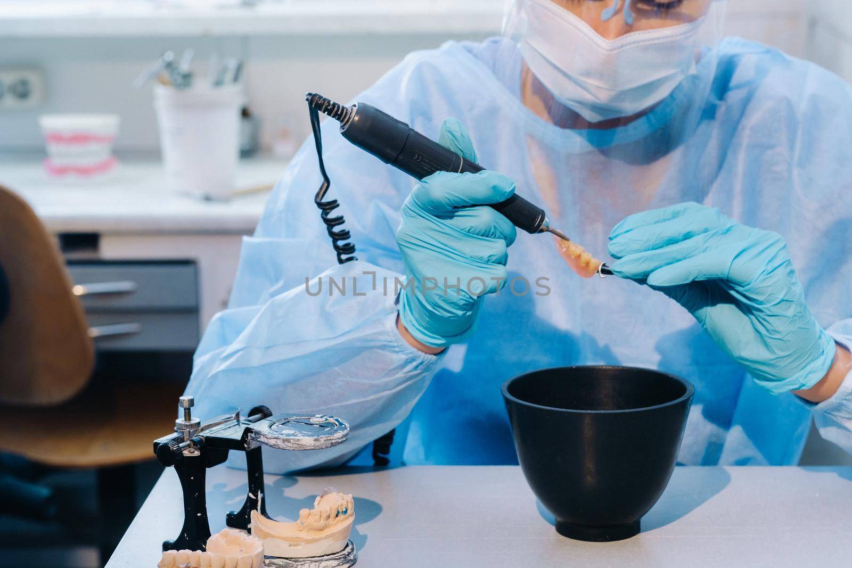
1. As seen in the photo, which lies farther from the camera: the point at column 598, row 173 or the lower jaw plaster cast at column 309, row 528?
the point at column 598, row 173
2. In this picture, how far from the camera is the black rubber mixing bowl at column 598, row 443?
around 834 millimetres
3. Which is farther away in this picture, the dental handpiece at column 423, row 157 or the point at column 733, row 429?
the point at column 733, row 429
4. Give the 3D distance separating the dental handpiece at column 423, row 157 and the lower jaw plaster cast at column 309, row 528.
around 274 millimetres
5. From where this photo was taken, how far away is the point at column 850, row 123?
around 1146 millimetres
